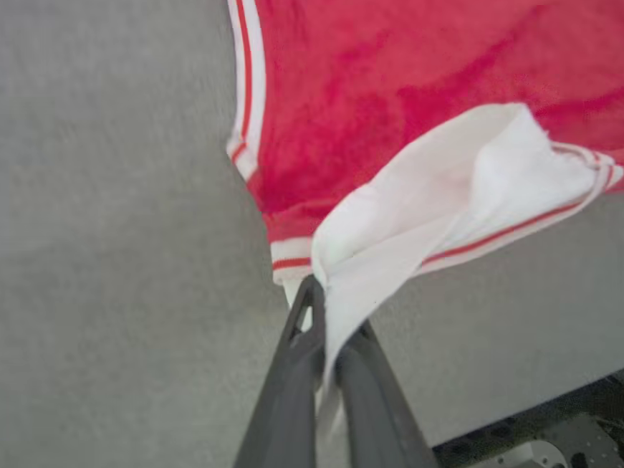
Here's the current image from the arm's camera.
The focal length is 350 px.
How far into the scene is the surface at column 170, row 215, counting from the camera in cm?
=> roughly 18.7 centimeters
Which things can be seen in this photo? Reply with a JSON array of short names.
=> ["red garment or cloth with striped white trim", "dark gripper fingers", "grey surface", "dark mechanical part in the bottom right corner"]
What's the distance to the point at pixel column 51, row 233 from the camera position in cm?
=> roughly 18.5 centimeters
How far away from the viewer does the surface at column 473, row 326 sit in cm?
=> roughly 20.4 centimeters
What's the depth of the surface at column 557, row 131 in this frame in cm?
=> roughly 21.4 centimeters
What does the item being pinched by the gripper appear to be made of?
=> It appears to be made of soft fabric.
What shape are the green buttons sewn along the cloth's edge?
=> No green buttons are visible there.
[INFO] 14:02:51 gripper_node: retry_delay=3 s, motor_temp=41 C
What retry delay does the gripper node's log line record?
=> The log line records a retry delay of 3 s.
